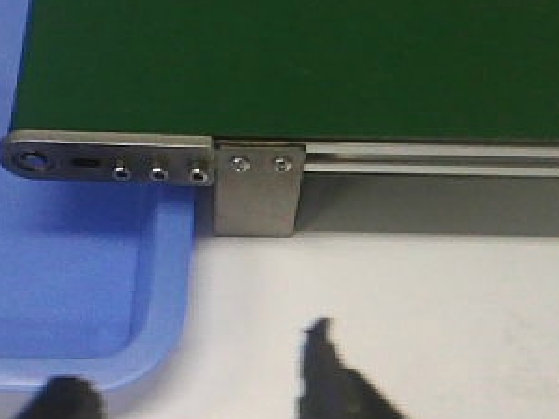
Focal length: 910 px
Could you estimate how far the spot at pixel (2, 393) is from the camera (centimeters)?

Roughly 33.8 cm

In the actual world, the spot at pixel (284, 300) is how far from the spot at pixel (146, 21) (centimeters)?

Roughly 12.5 cm

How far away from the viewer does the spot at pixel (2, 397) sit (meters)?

Roughly 0.339 m

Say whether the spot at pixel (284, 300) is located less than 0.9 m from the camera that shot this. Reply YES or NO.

YES

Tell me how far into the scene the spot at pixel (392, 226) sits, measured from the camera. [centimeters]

Roughly 39.4 cm

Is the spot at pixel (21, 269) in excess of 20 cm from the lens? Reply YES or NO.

YES

